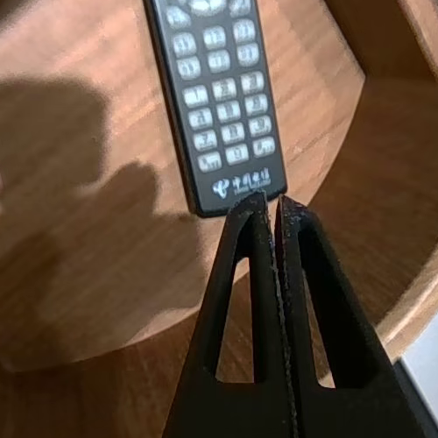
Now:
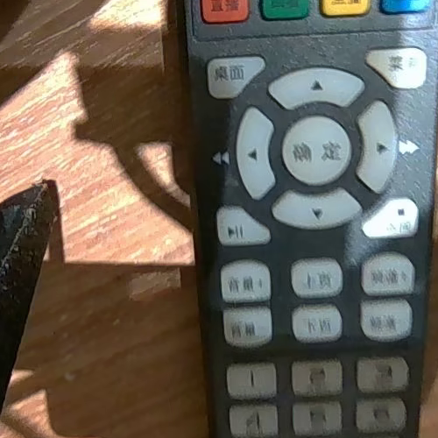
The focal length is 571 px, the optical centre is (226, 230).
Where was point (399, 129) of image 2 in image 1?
out of view
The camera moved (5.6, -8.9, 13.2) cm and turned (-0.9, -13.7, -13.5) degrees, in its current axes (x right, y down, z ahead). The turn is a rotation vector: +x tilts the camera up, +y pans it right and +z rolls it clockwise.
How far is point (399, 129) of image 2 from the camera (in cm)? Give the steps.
Same point in image 1: out of view, so can't triangulate
Depth by eye ≈ 10.4 cm
